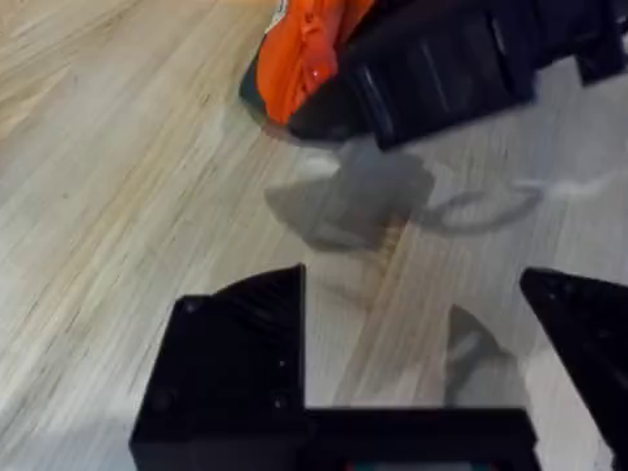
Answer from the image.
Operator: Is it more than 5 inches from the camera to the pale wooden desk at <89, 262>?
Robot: Yes
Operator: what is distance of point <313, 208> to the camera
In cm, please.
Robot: Roughly 28.2 centimetres
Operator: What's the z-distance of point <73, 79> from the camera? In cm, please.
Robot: Roughly 29.3 centimetres
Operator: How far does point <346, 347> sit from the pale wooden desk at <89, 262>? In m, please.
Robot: Roughly 0.142 metres
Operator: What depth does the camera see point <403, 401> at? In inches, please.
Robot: Roughly 9.6 inches
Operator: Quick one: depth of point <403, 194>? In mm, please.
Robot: Roughly 296 millimetres
